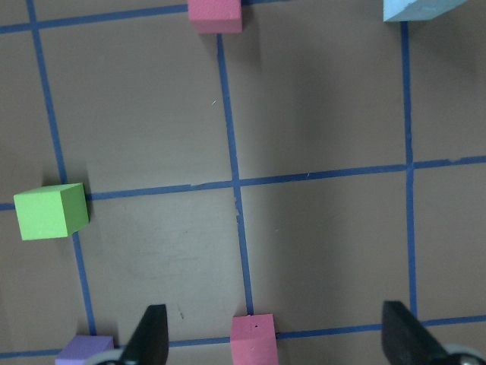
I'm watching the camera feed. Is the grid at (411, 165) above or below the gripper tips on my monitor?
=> above
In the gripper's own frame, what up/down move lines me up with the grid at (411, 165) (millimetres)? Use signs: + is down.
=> -46
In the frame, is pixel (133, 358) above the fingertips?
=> no
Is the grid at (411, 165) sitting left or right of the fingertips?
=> right
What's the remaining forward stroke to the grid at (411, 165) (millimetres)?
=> 332
